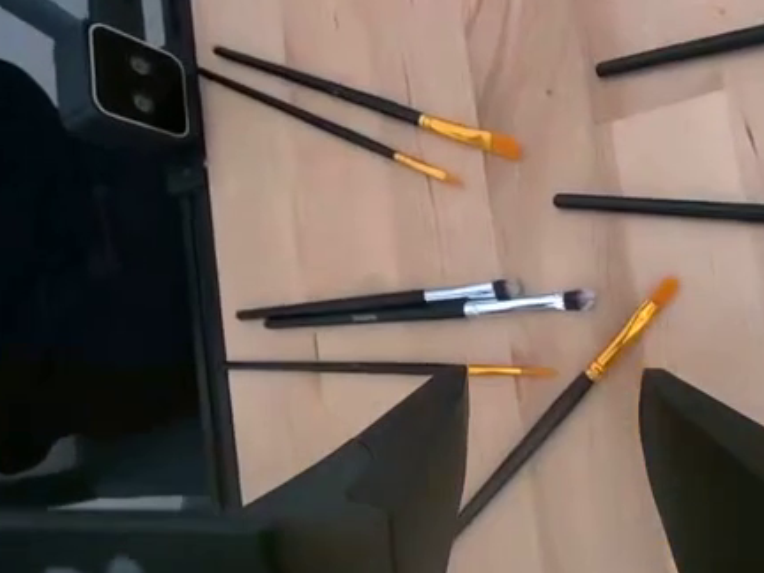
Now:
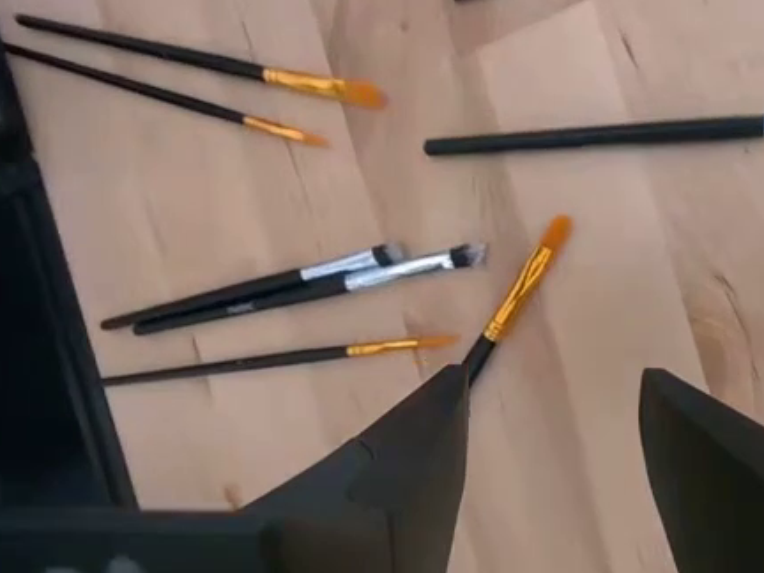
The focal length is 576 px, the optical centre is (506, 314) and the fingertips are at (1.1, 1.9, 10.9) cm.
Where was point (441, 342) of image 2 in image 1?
[542, 374]
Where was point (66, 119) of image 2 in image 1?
[238, 136]
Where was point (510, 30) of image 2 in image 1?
[644, 108]
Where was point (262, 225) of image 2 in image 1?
[395, 247]
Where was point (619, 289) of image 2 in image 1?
[716, 350]
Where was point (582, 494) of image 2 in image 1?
[655, 533]
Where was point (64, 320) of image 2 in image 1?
[203, 306]
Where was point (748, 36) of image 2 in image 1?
out of view
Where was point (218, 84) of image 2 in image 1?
[376, 122]
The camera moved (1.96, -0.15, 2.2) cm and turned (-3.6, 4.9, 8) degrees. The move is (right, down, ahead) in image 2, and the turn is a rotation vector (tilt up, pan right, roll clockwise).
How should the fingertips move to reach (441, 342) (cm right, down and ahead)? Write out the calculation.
Match in image 1: (542, 374)
Lens distortion: small
With the camera's turn undone = (542, 374) rotated by (3.6, -4.9, -8) degrees = (498, 335)
Parallax in x = 498 - 441 = 57 px
Pixels from centre = 498 - 506 = -8 px
Depth = (focal length × move right - pixels from centre × move ahead) / parallax = (576 × 1.96 - (-8) × 2.2) / 57 = (1128.96 - (-17.6)) / 57 = 1146.56 / 57 = 20.1 cm
Right of the camera = (x - centre x) × depth / focal length = (441 - 506) × 20.1 / 576 = -2.3 cm
Down from the camera = (y - centre y) × depth / focal length = (342 - 314) × 20.1 / 576 = 1.0 cm
From the fingertips = (right, down, depth) - fingertips = (-2.3, 1.0, 20.1) - (1.1, 1.9, 10.9) = (-3.4, -0.9, 9.2) cm
Is that point where the fingertips would close? no
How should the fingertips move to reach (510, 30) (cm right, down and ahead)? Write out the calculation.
Match in image 1: (644, 108)
Lens distortion: small
With the camera's turn undone = (644, 108) rotated by (3.6, -4.9, -8) degrees = (563, 56)
Parallax in x = 563 - 510 = 53 px
Pixels from centre = 563 - 506 = 57 px
Depth = (focal length × move right - pixels from centre × move ahead) / parallax = (576 × 1.96 - 57 × 2.2) / 53 = (1128.96 - 125.4) / 53 = 1003.56 / 53 = 18.9 cm
Right of the camera = (x - centre x) × depth / focal length = (510 - 506) × 18.9 / 576 = 0.1 cm
Down from the camera = (y - centre y) × depth / focal length = (30 - 314) × 18.9 / 576 = -9.3 cm
From the fingertips = (right, down, depth) - fingertips = (0.1, -9.3, 18.9) - (1.1, 1.9, 10.9) = (-1.0, -11.2, 8.0) cm
Is that point where the fingertips would close? no
